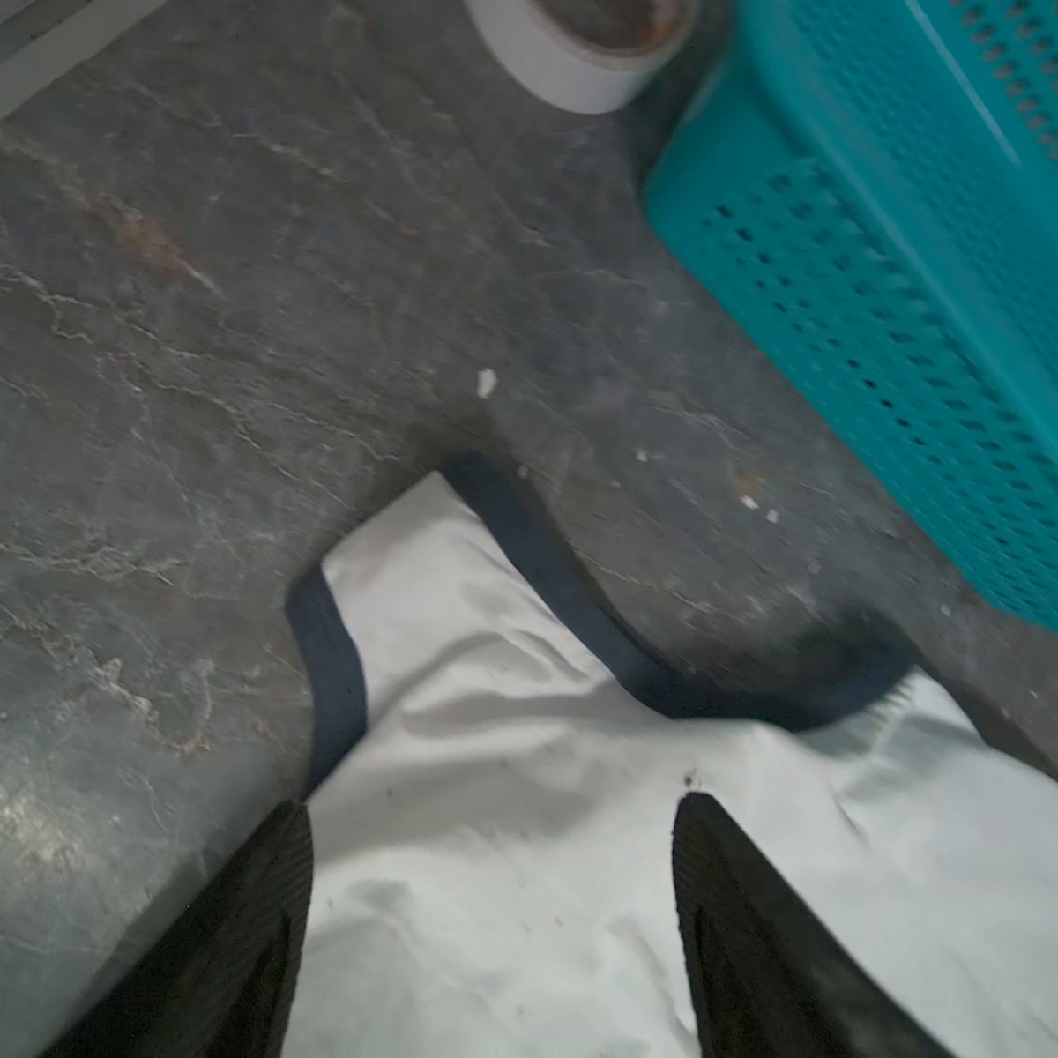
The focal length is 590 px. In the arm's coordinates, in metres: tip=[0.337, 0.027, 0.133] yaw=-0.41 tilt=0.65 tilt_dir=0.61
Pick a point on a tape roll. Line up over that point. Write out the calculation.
Tape roll: pixel (574, 55)
Spot straight below the gripper: (364, 696)
Error right in the picture ≈ 0.071 m
Error up in the picture ≈ 0.217 m
Picture right, in the arm's axes = (cos(yaw), sin(yaw)) = (cos(-0.41), sin(-0.41)) = (0.917, -0.399)
Picture up, in the arm's axes = (-sin(yaw), cos(yaw)) = (0.399, 0.917)
Move = error right · picture right + error up · picture up = 0.071 · (0.917, -0.399) + 0.217 · (0.399, 0.917) = (0.152, 0.171) m
Target = tip + move = (0.337, 0.027) + (0.152, 0.171) = (0.489, 0.198) m
Length of the move = √(0.152² + 0.171²) = 0.229 m
Lined up before moving (within 0.02 m)? 0.229 ≥ 0.02, so no
